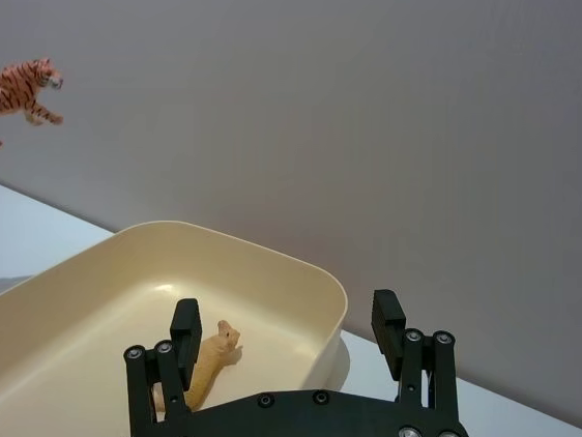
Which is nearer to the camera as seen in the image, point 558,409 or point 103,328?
point 558,409

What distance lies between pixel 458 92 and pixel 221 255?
0.265m

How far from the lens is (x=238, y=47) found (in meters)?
0.361

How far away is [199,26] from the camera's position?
14.63 inches

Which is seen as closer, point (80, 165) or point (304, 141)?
point (304, 141)

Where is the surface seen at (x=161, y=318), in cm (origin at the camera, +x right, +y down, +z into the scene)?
(-13.5, 10.4, 41.6)

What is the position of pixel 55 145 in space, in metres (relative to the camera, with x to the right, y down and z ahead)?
(-0.328, -0.102, 0.554)

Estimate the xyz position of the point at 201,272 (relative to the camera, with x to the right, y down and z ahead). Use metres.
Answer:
(-0.098, 0.060, 0.443)

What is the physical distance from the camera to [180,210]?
1.586 feet

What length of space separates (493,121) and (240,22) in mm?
221

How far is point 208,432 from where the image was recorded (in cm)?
10.5

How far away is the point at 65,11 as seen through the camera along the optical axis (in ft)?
1.451

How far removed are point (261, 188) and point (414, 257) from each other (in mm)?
161

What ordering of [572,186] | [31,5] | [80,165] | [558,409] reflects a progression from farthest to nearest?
[80,165], [31,5], [558,409], [572,186]

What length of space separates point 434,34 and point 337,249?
0.202 m

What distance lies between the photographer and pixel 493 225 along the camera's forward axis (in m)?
0.321

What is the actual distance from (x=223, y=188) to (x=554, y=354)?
13.31 inches

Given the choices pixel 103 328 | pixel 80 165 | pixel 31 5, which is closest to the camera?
pixel 103 328

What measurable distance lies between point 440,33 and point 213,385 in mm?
332

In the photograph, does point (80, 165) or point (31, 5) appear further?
point (80, 165)

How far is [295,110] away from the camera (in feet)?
1.181

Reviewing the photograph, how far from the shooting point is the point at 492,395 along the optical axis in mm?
364

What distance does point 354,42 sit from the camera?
31.5cm
